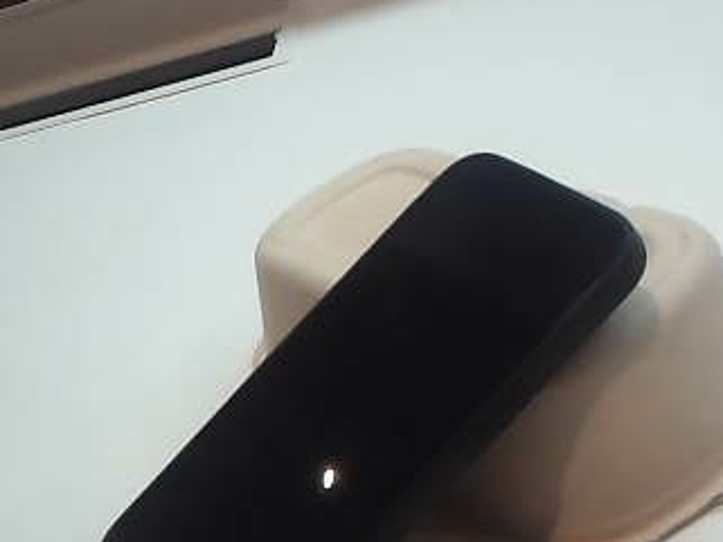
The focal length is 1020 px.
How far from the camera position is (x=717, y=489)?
26.4cm

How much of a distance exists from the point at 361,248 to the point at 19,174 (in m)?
0.36

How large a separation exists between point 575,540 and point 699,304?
6.9cm

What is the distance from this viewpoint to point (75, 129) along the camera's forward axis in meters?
0.66

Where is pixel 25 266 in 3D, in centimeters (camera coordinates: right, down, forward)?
(-16.6, -0.2, 50.9)

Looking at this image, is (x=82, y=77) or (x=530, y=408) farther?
(x=82, y=77)

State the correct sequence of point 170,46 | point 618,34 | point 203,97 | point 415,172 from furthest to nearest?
point 170,46, point 203,97, point 618,34, point 415,172

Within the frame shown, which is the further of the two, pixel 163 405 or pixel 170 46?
pixel 170 46

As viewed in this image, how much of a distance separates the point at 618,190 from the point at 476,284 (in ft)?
0.56

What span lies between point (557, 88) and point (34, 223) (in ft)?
0.92

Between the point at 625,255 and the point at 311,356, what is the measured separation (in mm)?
86

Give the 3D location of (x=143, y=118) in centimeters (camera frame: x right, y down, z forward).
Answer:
(-13.5, -9.5, 64.1)

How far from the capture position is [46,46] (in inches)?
29.63

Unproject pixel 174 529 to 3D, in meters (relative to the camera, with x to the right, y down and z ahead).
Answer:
(-0.049, 0.067, 0.265)

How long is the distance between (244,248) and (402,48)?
8.31 inches

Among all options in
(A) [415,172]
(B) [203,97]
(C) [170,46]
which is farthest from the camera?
(C) [170,46]

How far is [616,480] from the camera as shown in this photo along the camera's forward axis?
25.8 cm

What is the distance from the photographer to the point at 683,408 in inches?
10.26

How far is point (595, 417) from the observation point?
25.4cm

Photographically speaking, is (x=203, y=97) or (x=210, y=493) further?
(x=203, y=97)

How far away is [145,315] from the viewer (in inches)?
17.14

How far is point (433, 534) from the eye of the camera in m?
0.29

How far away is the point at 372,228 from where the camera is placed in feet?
1.08
